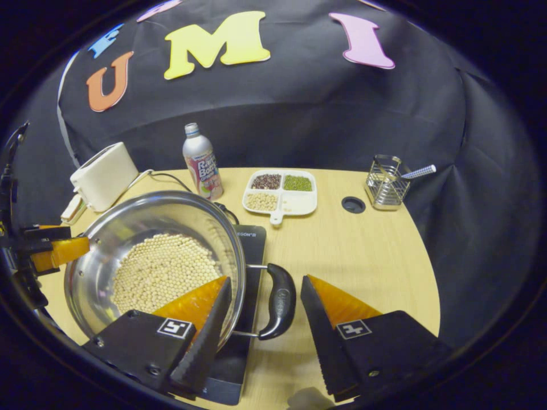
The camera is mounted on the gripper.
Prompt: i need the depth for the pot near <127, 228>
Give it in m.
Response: 0.226

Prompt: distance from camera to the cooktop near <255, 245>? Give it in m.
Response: 0.256

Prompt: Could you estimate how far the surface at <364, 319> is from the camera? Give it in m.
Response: 0.068

